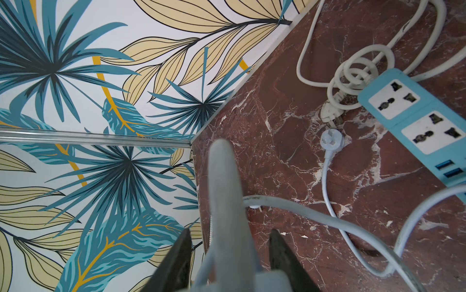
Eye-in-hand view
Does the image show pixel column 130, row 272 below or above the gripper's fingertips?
below
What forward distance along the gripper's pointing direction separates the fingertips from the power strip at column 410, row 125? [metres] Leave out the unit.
0.120
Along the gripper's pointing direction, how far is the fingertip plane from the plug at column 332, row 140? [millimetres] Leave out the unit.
198
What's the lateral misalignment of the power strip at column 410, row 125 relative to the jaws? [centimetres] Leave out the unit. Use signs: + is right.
+21.3
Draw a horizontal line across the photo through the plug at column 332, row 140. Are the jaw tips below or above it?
below
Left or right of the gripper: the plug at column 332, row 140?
right
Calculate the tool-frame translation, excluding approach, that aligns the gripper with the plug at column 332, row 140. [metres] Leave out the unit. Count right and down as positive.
(+0.180, +0.036)
